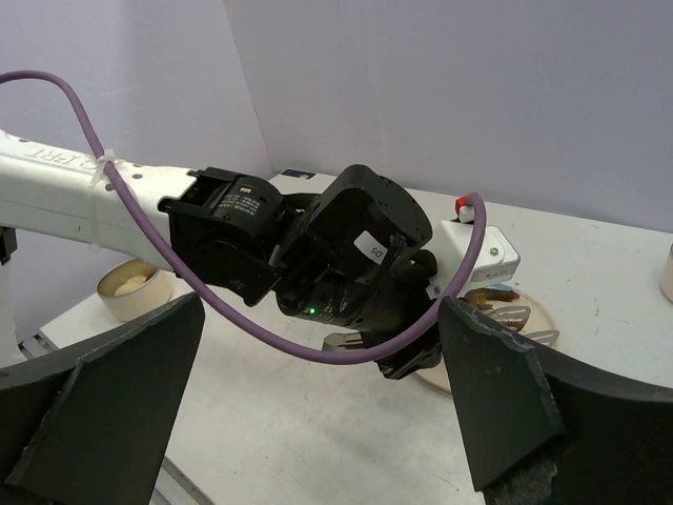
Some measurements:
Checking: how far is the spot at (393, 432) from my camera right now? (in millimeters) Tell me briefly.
The range from the camera to the spot at (393, 432) is 474 mm.
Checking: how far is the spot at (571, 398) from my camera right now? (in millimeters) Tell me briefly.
The range from the camera to the spot at (571, 398) is 66 mm.
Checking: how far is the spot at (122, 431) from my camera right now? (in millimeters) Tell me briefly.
The range from the camera to the spot at (122, 431) is 95 mm.
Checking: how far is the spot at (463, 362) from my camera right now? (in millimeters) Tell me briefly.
The range from the camera to the spot at (463, 362) is 122 mm.
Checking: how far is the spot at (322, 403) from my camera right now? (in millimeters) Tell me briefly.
The range from the camera to the spot at (322, 403) is 523 mm.
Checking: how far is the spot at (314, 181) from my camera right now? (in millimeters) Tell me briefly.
The range from the camera to the spot at (314, 181) is 1063 mm.
